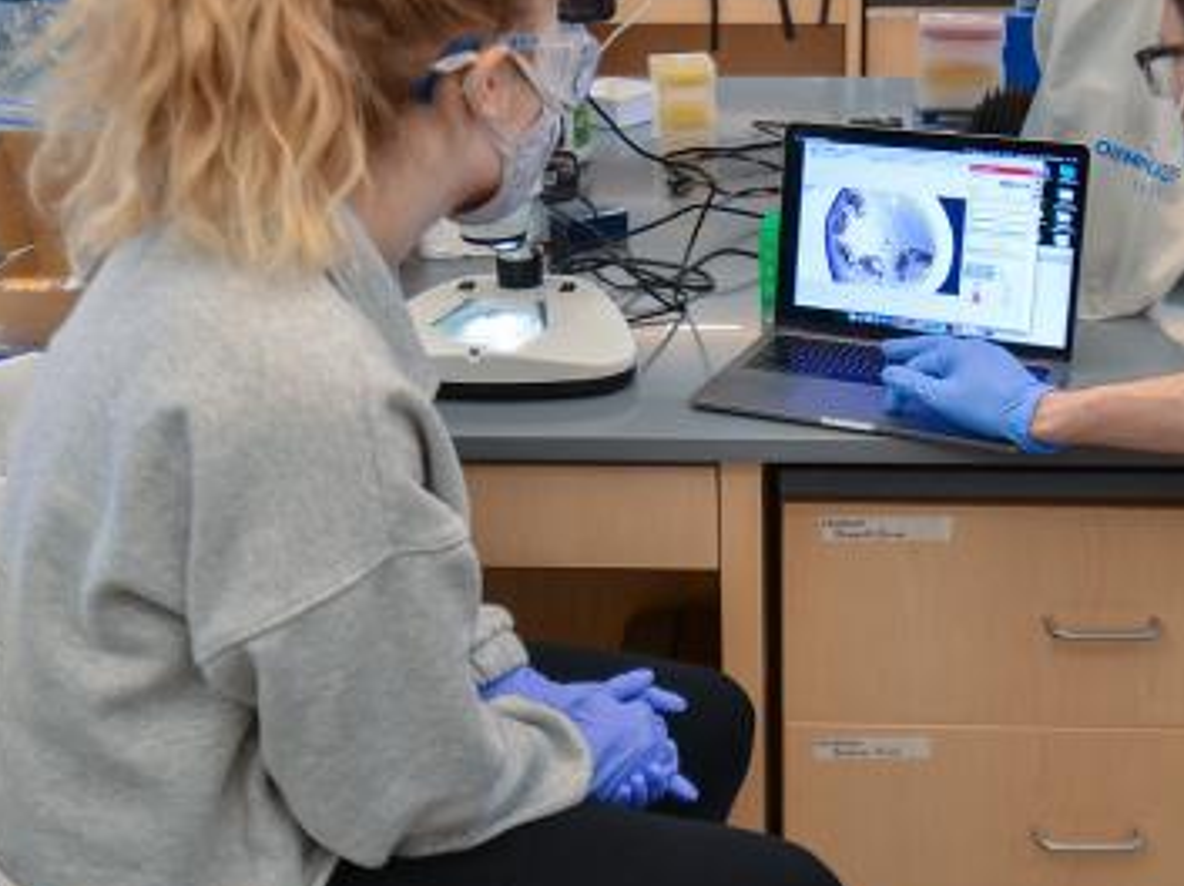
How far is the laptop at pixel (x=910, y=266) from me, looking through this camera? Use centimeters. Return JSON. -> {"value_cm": 152.6}
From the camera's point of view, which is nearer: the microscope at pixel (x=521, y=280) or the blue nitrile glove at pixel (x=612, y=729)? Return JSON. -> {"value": "blue nitrile glove"}
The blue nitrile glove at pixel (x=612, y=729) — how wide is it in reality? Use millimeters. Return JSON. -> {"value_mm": 90}
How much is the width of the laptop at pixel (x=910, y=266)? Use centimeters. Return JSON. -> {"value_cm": 27.9}
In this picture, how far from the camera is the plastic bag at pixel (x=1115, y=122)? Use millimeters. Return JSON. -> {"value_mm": 1552}
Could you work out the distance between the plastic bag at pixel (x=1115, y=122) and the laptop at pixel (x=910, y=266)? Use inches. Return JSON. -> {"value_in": 7.9}
